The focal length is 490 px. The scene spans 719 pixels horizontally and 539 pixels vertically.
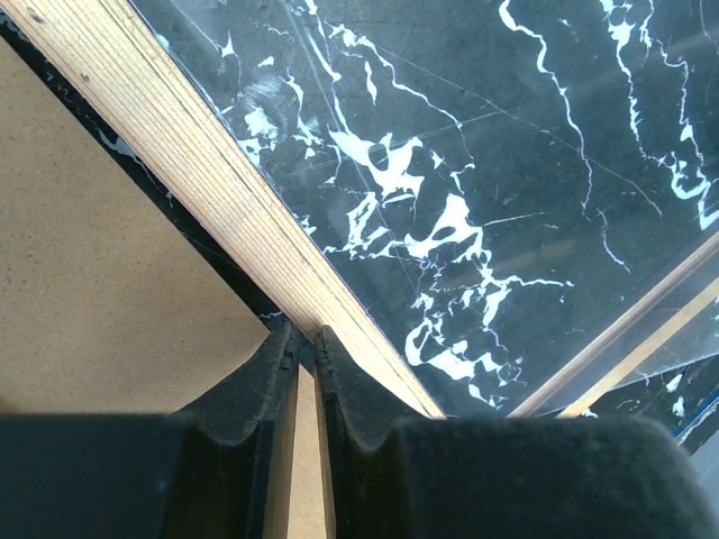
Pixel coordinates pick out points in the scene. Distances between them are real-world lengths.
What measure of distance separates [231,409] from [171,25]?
91 millimetres

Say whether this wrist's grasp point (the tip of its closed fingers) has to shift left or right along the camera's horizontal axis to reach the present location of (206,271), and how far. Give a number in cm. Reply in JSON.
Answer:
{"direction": "left", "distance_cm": 2.8}

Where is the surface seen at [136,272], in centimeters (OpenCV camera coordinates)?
(-6.2, 0.1, 12.9)

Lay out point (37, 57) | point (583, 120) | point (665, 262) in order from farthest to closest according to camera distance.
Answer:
point (665, 262) > point (583, 120) > point (37, 57)

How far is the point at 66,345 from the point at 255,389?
0.074 metres

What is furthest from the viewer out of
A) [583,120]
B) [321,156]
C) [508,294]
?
[508,294]

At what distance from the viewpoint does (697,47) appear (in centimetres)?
20.3

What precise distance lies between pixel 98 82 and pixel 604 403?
31.3 cm

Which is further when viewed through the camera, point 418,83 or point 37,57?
point 418,83

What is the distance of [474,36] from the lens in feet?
0.504

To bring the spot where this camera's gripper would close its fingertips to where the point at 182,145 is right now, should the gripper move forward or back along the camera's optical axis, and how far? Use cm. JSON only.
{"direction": "back", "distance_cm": 3.3}

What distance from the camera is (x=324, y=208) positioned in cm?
15.4

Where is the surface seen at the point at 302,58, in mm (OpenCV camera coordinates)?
(-16, -57, 131)

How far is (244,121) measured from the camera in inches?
5.14

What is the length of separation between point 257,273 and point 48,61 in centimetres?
7.3

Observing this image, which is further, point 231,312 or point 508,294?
point 508,294

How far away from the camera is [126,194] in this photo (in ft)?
0.390

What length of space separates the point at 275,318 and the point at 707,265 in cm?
23.8

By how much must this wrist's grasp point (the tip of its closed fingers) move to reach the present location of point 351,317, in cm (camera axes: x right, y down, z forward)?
(1.4, -0.3, 1.7)

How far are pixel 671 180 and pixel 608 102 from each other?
6.7 cm

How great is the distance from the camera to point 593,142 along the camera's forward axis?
0.199 meters

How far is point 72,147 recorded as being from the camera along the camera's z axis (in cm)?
10.8

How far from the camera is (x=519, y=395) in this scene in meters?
0.256

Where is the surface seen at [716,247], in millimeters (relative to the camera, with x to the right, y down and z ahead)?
(187, -11, 273)

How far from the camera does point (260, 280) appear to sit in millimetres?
142

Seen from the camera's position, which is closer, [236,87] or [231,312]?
[236,87]

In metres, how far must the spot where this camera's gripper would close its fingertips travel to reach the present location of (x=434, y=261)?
0.063
